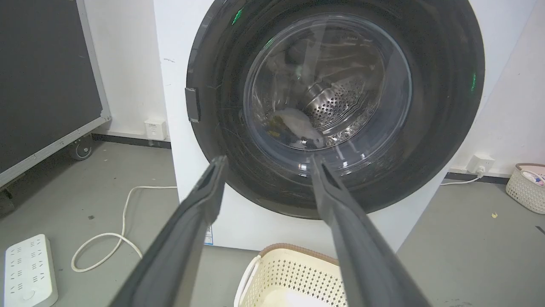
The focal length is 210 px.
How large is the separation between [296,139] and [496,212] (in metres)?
1.08

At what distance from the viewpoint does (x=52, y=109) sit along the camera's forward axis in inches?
28.98

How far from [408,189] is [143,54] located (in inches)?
42.20

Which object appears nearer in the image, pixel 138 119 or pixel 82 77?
pixel 82 77

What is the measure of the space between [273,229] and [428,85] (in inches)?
18.61

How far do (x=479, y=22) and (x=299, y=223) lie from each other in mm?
533

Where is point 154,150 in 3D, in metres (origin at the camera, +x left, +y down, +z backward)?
(0.611, 0.007, -1.098)

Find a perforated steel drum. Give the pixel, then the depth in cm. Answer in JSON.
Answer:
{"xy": [336, 100], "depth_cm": 42.1}

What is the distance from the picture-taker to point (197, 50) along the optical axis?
33.3 centimetres

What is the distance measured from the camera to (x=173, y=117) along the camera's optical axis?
41.9 cm

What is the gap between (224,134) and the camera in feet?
1.34

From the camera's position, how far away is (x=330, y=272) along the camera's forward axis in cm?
49.0

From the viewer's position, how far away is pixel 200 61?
34.1 centimetres

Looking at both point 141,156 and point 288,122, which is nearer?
point 288,122

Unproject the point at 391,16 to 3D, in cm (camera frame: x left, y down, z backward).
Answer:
(-17.7, -19.3, -29.3)

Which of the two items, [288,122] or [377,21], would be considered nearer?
[377,21]

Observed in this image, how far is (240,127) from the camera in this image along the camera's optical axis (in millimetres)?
418

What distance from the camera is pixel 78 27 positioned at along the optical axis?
77.9 centimetres
